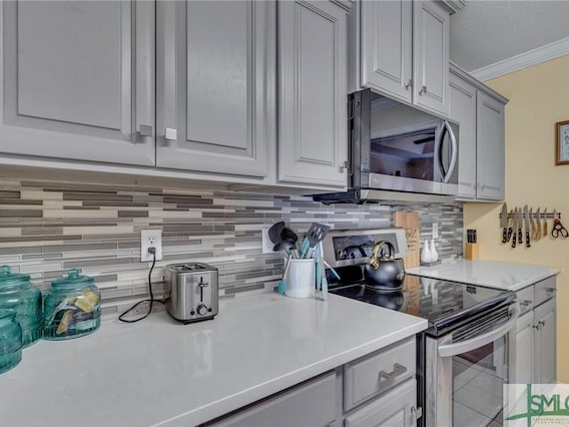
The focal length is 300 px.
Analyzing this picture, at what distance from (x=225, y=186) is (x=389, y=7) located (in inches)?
45.6

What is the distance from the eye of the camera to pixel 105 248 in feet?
3.45

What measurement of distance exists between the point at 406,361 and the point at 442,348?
0.16 meters

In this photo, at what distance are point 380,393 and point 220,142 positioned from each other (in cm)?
92

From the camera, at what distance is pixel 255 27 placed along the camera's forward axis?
1019 mm

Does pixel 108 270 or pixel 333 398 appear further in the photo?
pixel 108 270

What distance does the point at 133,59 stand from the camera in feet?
2.59

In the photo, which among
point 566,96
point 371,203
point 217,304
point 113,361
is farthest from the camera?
point 566,96

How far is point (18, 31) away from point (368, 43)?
122 cm

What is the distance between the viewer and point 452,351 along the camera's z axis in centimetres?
108

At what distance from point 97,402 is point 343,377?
0.59 metres

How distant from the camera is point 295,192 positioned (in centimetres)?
141

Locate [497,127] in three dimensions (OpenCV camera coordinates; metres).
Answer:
(1.69, -0.68, 2.37)

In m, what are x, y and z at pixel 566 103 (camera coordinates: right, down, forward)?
(2.03, -0.79, 2.15)

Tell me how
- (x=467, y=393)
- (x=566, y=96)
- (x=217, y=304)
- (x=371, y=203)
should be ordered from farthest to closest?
(x=566, y=96) > (x=371, y=203) > (x=467, y=393) > (x=217, y=304)

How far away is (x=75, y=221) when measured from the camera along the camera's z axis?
1.00 metres

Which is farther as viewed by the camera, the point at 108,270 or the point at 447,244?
the point at 447,244

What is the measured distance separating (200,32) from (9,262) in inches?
35.3

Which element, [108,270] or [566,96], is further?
[566,96]

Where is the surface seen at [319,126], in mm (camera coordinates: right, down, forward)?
(138, -346, 1195)

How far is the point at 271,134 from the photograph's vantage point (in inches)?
41.8

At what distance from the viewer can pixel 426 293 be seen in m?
1.48

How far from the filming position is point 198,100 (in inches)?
35.0
